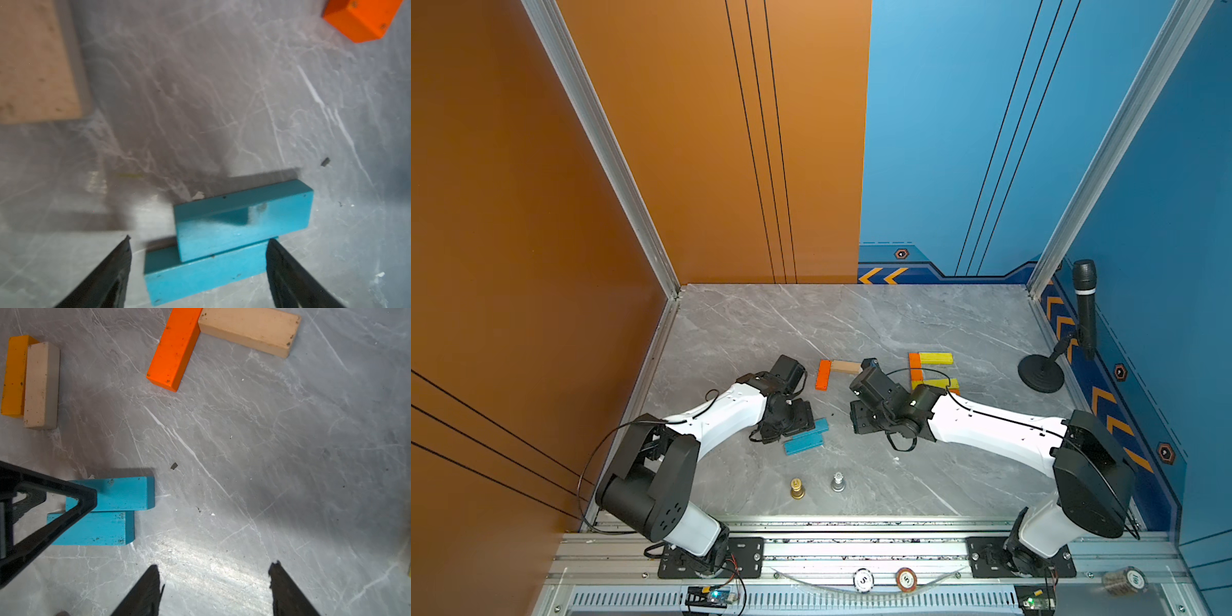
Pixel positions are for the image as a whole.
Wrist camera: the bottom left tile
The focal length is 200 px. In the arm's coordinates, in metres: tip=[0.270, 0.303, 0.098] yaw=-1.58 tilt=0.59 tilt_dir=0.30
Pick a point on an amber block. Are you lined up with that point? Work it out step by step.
Amber block: at (15, 375)
Going straight down, the gripper lands at: (235, 535)
Error right in the image ≈ -0.248 m
Error up in the image ≈ 0.154 m
Image right, in the arm's axes = (cos(yaw), sin(yaw)) = (cos(-1.58), sin(-1.58)) = (-0.009, -1.000)
Image up, in the arm's axes = (-sin(yaw), cos(yaw)) = (1.000, -0.009)
Move = error right × image right + error up × image up = -0.248 × (-0.009, -1.000) + 0.154 × (1.000, -0.009) = (0.156, 0.247) m
Goal = tip + move = (0.270, 0.303) + (0.156, 0.247) = (0.426, 0.550) m
Distance to move = √(0.156² + 0.247²) = 0.292 m
Lined up (within 0.02 m)? 0.292 ≥ 0.02, so no
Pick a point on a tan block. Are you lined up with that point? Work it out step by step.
Tan block: at (41, 384)
Going straight down, the gripper lands at: (235, 535)
Error right in the image ≈ -0.210 m
Error up in the image ≈ 0.141 m
Image right, in the arm's axes = (cos(yaw), sin(yaw)) = (cos(-1.58), sin(-1.58)) = (-0.009, -1.000)
Image up, in the arm's axes = (-sin(yaw), cos(yaw)) = (1.000, -0.009)
Move = error right × image right + error up × image up = -0.210 × (-0.009, -1.000) + 0.141 × (1.000, -0.009) = (0.143, 0.209) m
Goal = tip + move = (0.270, 0.303) + (0.143, 0.209) = (0.413, 0.512) m
Distance to move = √(0.143² + 0.209²) = 0.253 m
Lined up (within 0.02 m)? 0.253 ≥ 0.02, so no
